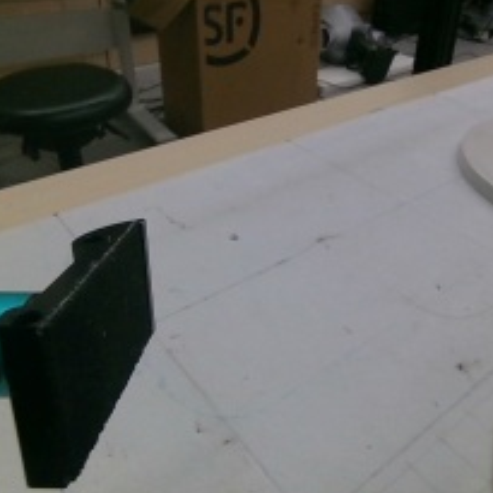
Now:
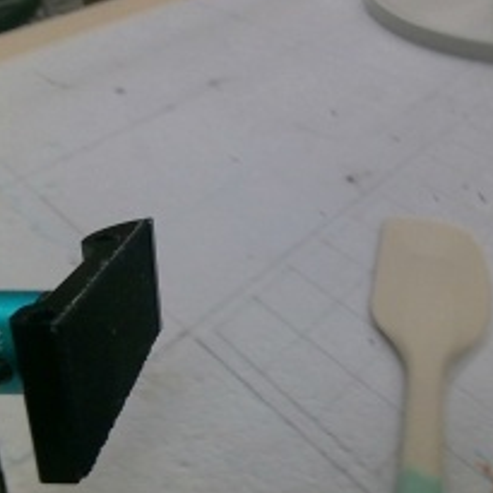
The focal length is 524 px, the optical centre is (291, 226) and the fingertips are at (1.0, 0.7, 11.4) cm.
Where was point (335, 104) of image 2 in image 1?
[440, 277]
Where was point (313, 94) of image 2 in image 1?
[417, 263]
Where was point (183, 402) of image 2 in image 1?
out of view
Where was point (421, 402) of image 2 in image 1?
out of view
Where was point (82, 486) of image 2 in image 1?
out of view
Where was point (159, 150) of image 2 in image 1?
[274, 309]
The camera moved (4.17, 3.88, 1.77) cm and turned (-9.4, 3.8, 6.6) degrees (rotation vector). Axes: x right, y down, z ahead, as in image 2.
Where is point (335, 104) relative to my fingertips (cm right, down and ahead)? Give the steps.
Match in image 1: (440, 277)
Lens distortion: small
Corrected for the turn = (440, 277) rotated by (9.4, -3.8, -6.6) degrees = (403, 176)
Parallax in y = 176 - 104 = 72 px
Pixels from centre = 176 - 226 = -50 px
Depth = (focal length * move down - pixels from centre * move ahead) / parallax = (524 * 3.88 - (-50) * 1.77) / 72 = (2033.12 - (-88.5)) / 72 = 2121.62 / 72 = 29.5 cm
Right of the camera = (x - centre x) * depth / focal length = (335 - 291) * 29.5 / 524 = 2.5 cm
Down from the camera = (y - centre y) * depth / focal length = (104 - 226) * 29.5 / 524 = -6.9 cm
Offset = (right, down, depth) - fingertips = (2.5, -6.9, 29.5) - (1.0, 0.7, 11.4) = (1.5, -7.6, 18.1) cm
Between the fingers? no
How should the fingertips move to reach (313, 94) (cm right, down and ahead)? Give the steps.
Match in image 1: (417, 263)
Lens distortion: small
Corrected for the turn = (417, 263) rotated by (9.4, -3.8, -6.6) degrees = (380, 164)
Parallax in y = 164 - 94 = 70 px
Pixels from centre = 164 - 226 = -62 px
Depth = (focal length * move down - pixels from centre * move ahead) / parallax = (524 * 3.88 - (-62) * 1.77) / 70 = (2033.12 - (-109.74)) / 70 = 2142.86 / 70 = 30.6 cm
Right of the camera = (x - centre x) * depth / focal length = (313 - 291) * 30.6 / 524 = 1.3 cm
Down from the camera = (y - centre y) * depth / focal length = (94 - 226) * 30.6 / 524 = -7.7 cm
Offset = (right, down, depth) - fingertips = (1.3, -7.7, 30.6) - (1.0, 0.7, 11.4) = (0.3, -8.4, 19.2) cm
Between the fingers? no
